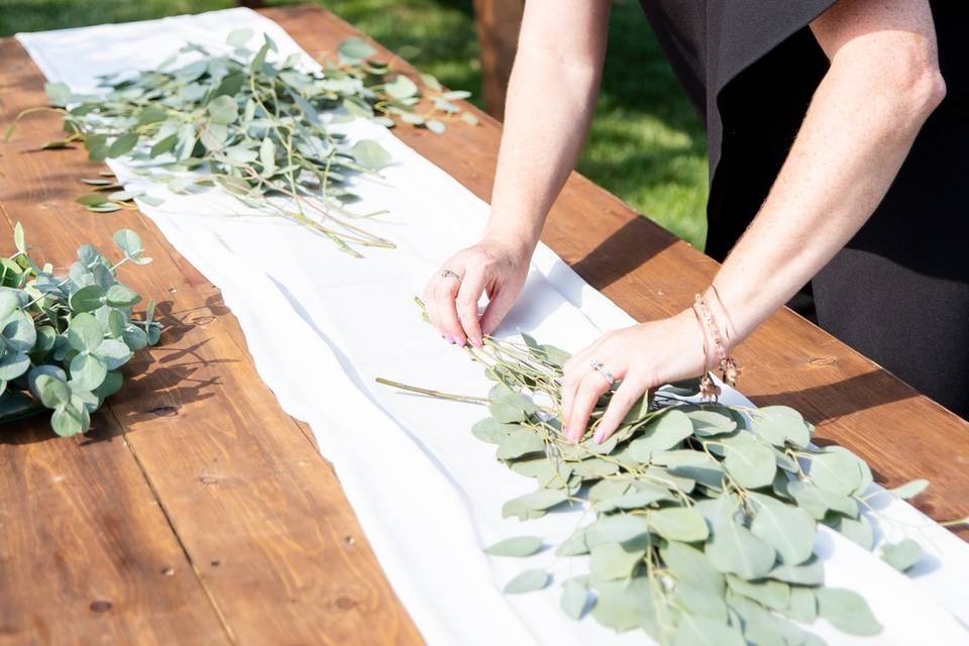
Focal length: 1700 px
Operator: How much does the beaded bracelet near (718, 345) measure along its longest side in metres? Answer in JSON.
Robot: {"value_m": 0.08}
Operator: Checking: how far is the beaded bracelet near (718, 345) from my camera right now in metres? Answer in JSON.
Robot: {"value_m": 1.23}
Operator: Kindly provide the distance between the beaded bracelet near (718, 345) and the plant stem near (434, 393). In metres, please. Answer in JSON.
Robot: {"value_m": 0.22}
